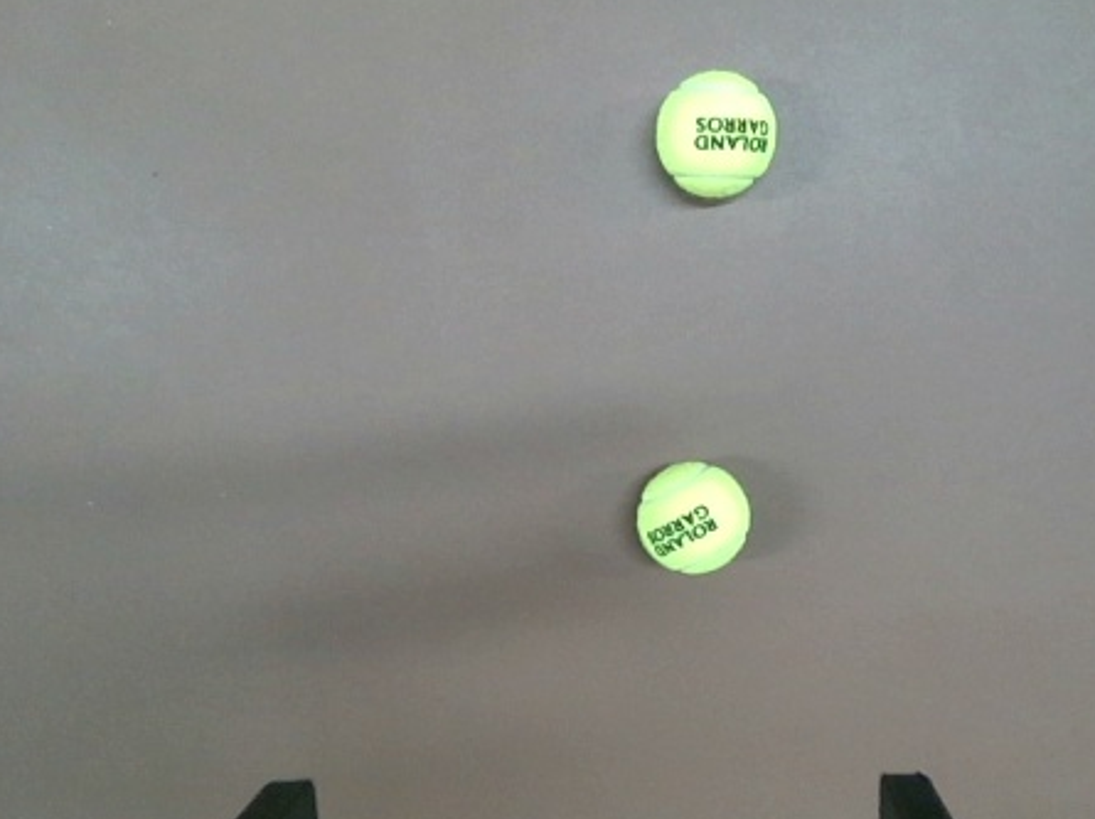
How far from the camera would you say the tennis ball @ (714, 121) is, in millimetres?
510 mm.
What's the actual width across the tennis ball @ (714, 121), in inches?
2.5 in.
